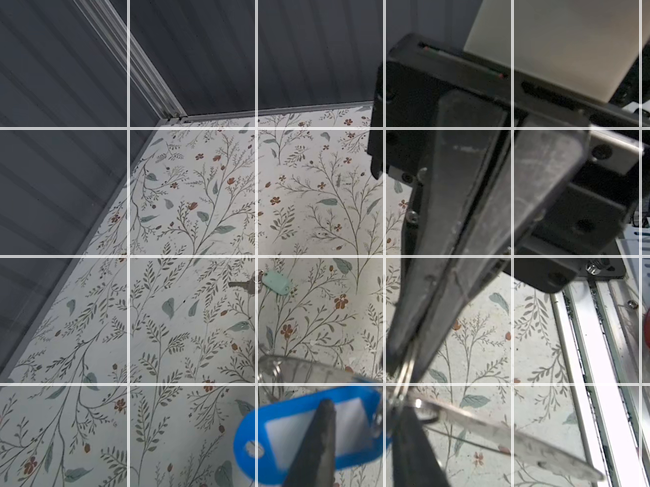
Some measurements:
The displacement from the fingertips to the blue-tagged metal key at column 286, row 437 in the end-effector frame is 2.0 centimeters left, 0.2 centimeters down and 0.4 centimeters back.
